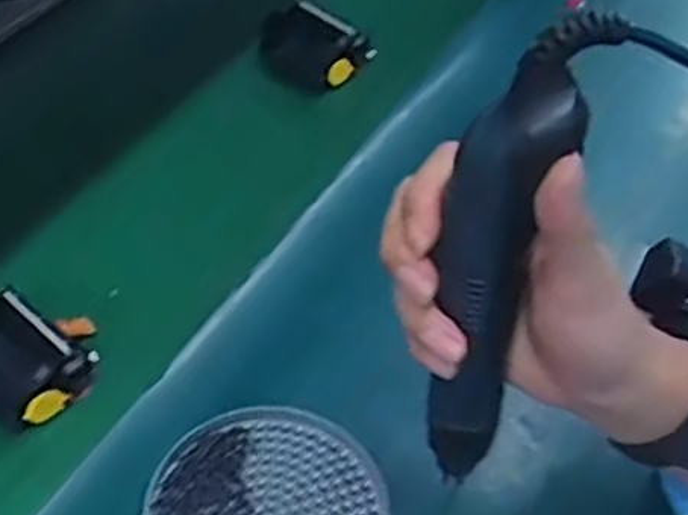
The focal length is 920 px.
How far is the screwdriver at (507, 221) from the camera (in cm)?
36.4
